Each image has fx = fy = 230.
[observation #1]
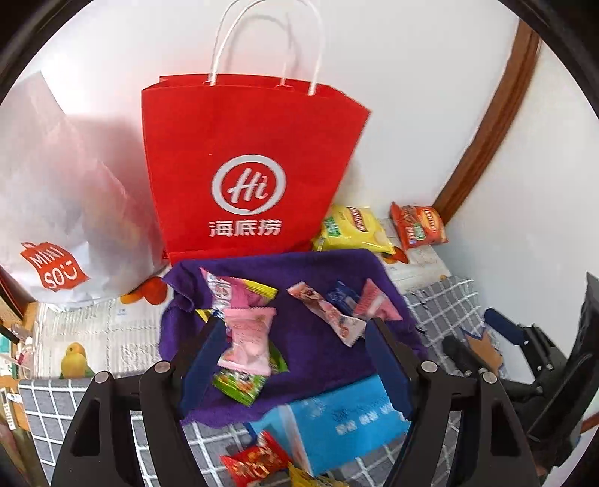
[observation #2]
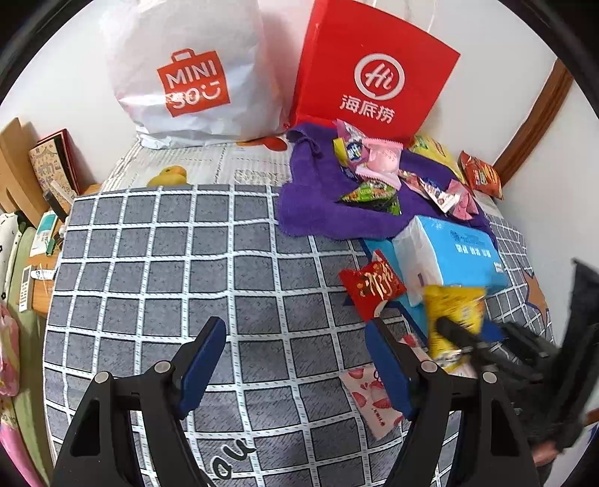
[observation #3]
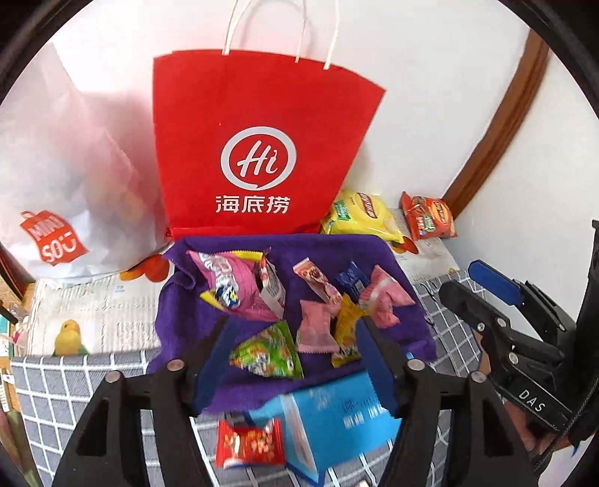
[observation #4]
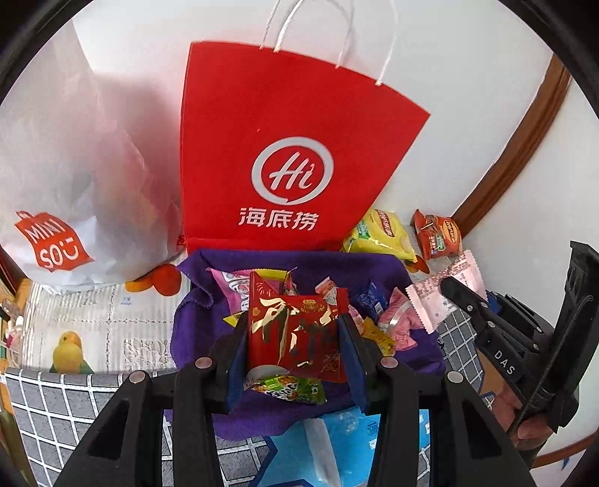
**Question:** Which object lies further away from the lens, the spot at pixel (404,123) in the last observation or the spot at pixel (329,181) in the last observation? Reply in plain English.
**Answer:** Looks like the spot at pixel (329,181) in the last observation.

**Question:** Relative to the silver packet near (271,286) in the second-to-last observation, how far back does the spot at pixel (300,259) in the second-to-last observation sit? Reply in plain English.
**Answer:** Estimated 0.095 meters.

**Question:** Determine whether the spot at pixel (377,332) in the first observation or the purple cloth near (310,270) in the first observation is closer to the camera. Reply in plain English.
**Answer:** the spot at pixel (377,332) in the first observation

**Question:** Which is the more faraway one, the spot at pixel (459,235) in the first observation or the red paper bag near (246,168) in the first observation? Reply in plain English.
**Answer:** The spot at pixel (459,235) in the first observation lies farther out.

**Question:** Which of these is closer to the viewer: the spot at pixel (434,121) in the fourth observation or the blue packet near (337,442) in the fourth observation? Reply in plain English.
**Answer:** The blue packet near (337,442) in the fourth observation is nearer the lens.

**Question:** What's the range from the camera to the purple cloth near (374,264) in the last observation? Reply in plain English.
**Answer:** 0.366 meters or so.

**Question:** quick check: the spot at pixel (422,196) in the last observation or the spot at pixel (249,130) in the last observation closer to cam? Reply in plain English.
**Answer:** That's the spot at pixel (249,130) in the last observation.

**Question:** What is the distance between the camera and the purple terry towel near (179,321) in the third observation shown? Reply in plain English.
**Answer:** Roughly 0.225 meters.

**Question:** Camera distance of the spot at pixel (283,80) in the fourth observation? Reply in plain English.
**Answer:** About 0.139 meters from the camera.

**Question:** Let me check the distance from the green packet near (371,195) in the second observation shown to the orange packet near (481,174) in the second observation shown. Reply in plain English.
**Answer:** It's about 0.507 meters.

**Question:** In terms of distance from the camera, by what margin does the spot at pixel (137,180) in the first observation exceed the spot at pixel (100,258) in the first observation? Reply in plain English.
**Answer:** It's 0.067 meters farther away.

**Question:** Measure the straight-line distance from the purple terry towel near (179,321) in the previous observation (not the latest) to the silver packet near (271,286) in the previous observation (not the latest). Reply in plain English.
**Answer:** I get 0.111 meters.

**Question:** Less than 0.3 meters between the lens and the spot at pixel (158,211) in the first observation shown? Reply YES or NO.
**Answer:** YES

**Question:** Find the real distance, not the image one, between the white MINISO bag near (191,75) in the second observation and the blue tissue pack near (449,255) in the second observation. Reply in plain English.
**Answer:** Approximately 0.374 meters.

